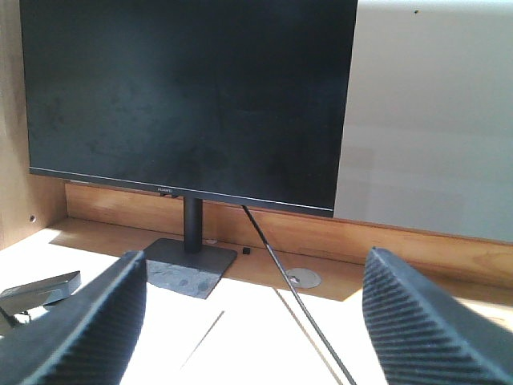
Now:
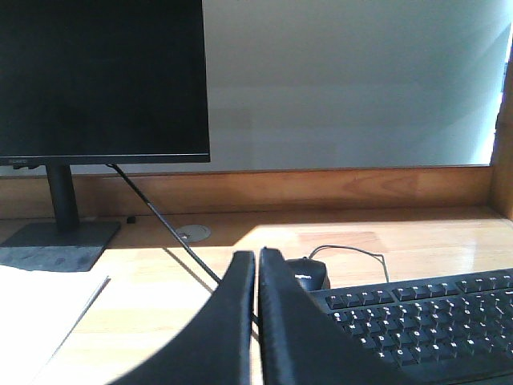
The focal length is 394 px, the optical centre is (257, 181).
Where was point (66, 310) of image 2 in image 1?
[185, 336]
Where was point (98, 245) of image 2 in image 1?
[216, 273]
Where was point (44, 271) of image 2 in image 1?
[170, 291]
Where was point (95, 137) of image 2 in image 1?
[231, 179]
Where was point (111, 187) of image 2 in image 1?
[233, 216]
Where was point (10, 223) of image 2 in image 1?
[146, 234]
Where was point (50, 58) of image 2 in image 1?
[205, 106]
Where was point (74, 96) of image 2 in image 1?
[219, 141]
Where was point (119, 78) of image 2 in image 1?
[260, 129]
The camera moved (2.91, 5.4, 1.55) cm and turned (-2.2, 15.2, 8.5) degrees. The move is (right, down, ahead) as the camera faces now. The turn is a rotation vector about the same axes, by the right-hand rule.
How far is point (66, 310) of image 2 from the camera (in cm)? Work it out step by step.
Same point in image 1: (185, 336)
Lens distortion: small
With the camera's turn undone = (185, 336) rotated by (2.2, -15.2, -8.5) degrees = (96, 348)
Shift in y = 348 - 310 = 38 px
Pixels from centre = 348 - 181 = 167 px
Depth = (focal length * move down - pixels from centre * move ahead) / shift = (394 * 5.4 - 167 * 1.55) / 38 = (2127.6 - 258.85) / 38 = 1868.75 / 38 = 49.2 cm
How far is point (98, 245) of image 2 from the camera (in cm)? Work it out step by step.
Same point in image 1: (216, 273)
Lens distortion: small
With the camera's turn undone = (216, 273) rotated by (2.2, -15.2, -8.5) degrees = (120, 276)
Shift in y = 276 - 245 = 31 px
Pixels from centre = 276 - 181 = 95 px
Depth = (focal length * move down - pixels from centre * move ahead) / shift = (394 * 5.4 - 95 * 1.55) / 31 = (2127.6 - 147.25) / 31 = 1980.35 / 31 = 63.9 cm
